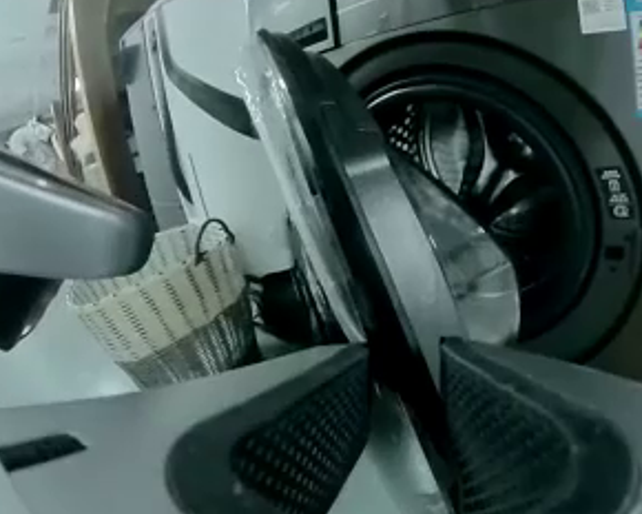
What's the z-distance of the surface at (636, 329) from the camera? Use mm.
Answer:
271
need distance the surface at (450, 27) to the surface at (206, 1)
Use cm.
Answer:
71.1
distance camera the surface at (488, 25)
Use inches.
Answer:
9.1
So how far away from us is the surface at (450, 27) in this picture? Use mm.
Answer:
255
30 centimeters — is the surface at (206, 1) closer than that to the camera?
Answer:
No
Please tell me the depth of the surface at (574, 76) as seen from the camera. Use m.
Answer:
0.201
